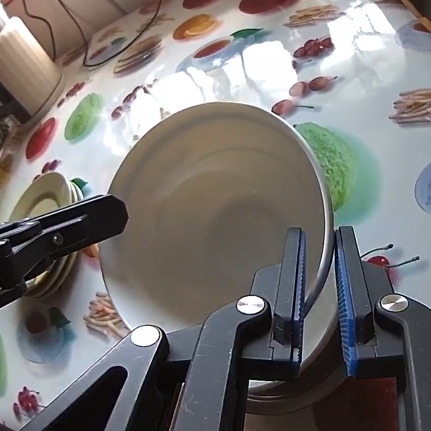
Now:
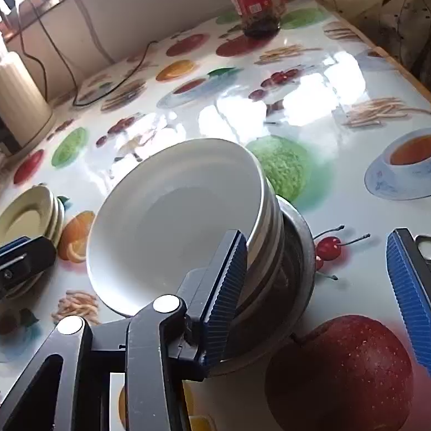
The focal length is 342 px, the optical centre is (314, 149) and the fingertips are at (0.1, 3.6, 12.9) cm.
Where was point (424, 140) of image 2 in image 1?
out of view
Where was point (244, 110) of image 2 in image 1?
[276, 87]
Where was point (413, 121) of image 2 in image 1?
out of view
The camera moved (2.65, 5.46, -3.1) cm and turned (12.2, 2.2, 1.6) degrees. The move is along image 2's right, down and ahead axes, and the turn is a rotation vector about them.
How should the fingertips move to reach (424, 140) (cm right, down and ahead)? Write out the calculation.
Same point in image 1: out of view, so can't triangulate
Depth by eye ~ 27.3 cm
Right of the camera ~ 9.1 cm
Down from the camera ~ -0.7 cm
From the fingertips = (right, down, depth) - fingertips = (9.1, -0.7, 27.3) - (0.1, 3.6, 12.9) = (9.0, -4.3, 14.4) cm
Between the fingers? no
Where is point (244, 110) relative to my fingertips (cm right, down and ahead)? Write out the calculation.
Same point in image 1: (276, 87)
Lens distortion: small
With the camera's turn undone = (276, 87) rotated by (-12.2, -2.2, -1.6) degrees = (263, 162)
Disparity in y = 162 - 110 = 52 px
Pixels from centre = 162 - 149 = 13 px
Depth = (focal length * move down - pixels from centre * move ahead) / disparity = (342 * 5.46 - 13 * (-3.1)) / 52 = (1867.32 - (-40.3)) / 52 = 1907.62 / 52 = 36.7 cm
Right of the camera ~ -7.7 cm
Down from the camera ~ -4.2 cm
From the fingertips = (right, down, depth) - fingertips = (-7.7, -4.2, 36.7) - (0.1, 3.6, 12.9) = (-7.8, -7.8, 23.8) cm
Between the fingers? no
